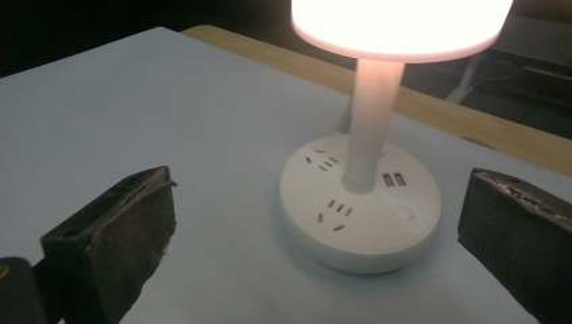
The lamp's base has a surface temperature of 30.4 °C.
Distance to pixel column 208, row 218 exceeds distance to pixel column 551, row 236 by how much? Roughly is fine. 7 in
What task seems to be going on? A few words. Reaching toward a table lamp
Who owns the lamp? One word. Unknown
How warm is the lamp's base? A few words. 30.4 °C
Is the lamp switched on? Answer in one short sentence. Yes, the lamp is glowing.
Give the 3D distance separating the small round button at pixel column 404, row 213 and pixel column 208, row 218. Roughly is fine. 6 in
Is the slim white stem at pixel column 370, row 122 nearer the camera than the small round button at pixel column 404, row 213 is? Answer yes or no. Yes
